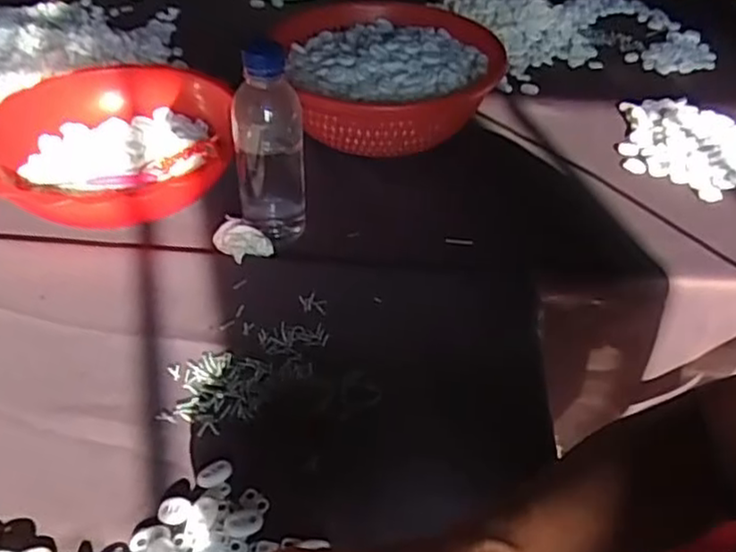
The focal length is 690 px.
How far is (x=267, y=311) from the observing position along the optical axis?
1.801ft

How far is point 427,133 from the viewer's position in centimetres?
68.9

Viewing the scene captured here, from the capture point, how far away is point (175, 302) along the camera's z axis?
0.55 metres

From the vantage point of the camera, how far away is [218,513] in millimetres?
418

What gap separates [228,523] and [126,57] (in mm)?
666

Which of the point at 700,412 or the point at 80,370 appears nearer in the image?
the point at 700,412

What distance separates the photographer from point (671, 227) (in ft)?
2.14

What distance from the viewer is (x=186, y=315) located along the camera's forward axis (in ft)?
1.78

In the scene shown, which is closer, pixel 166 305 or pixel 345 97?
pixel 166 305

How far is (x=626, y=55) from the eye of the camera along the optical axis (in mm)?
942

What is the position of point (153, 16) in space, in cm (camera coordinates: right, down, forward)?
(-31.1, -37.6, 101.9)

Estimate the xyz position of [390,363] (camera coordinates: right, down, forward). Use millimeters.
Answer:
(17, 67, 526)

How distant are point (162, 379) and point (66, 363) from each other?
0.07 meters

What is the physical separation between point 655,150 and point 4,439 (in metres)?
0.67

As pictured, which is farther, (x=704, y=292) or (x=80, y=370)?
(x=704, y=292)

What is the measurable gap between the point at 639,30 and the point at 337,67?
1.731ft

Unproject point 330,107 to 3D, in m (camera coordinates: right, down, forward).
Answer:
(-0.035, -0.159, 0.657)

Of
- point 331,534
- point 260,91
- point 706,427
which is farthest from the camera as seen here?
point 260,91

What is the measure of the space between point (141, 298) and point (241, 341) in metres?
0.09

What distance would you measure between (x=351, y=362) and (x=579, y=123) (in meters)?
0.46

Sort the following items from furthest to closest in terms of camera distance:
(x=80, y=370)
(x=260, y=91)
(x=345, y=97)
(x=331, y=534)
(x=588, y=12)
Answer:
(x=588, y=12) > (x=345, y=97) > (x=260, y=91) > (x=80, y=370) > (x=331, y=534)

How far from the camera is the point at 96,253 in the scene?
59.7 centimetres

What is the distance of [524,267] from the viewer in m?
0.60
